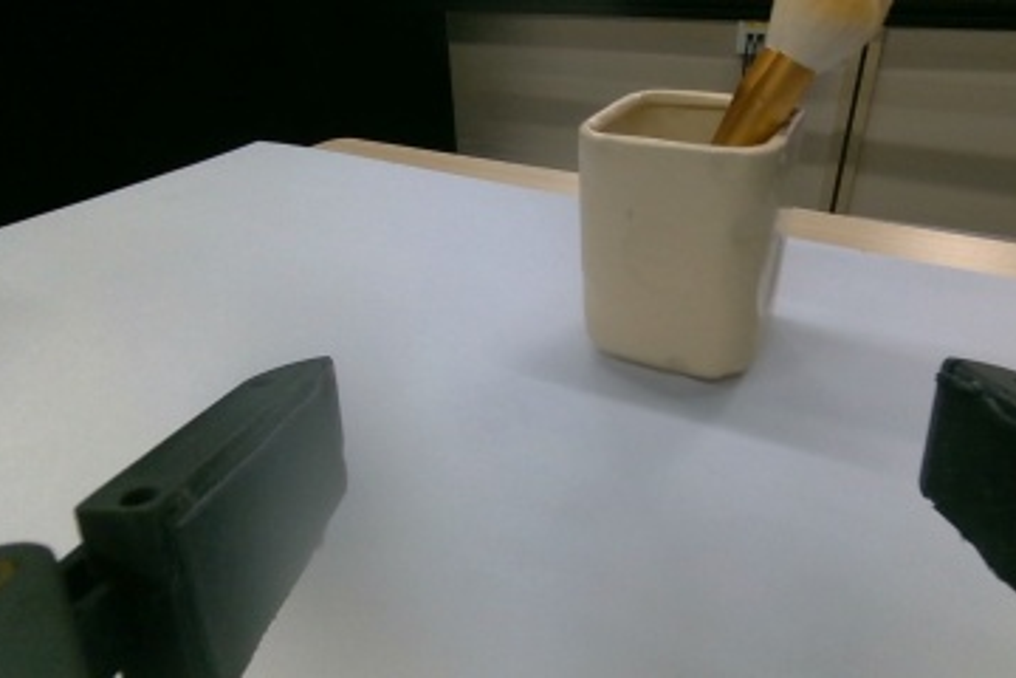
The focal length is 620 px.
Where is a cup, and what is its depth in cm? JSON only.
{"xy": [675, 193], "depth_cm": 23.2}
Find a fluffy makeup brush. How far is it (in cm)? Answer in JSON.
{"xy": [822, 29], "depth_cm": 23.2}
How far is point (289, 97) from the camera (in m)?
1.085
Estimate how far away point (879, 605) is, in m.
0.189
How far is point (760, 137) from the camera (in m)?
0.249
